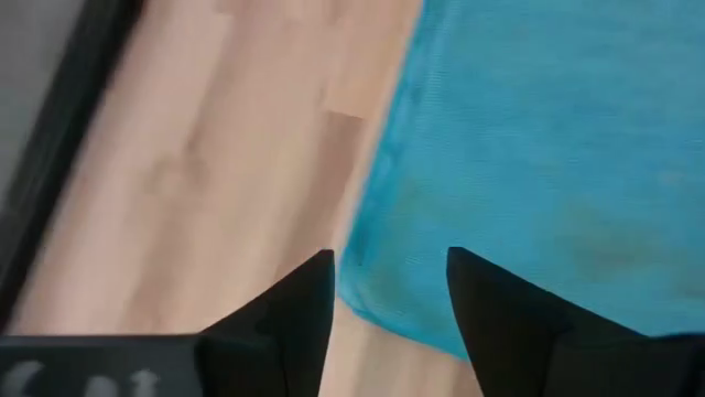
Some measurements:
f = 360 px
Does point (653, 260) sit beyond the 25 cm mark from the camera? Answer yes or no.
no

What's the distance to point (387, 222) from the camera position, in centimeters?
approx. 21.9 cm

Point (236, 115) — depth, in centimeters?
approx. 25.9 cm

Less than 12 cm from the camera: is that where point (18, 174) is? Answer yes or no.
no

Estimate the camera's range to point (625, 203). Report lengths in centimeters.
approx. 19.0 cm

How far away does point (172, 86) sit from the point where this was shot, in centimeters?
approx. 27.7 cm

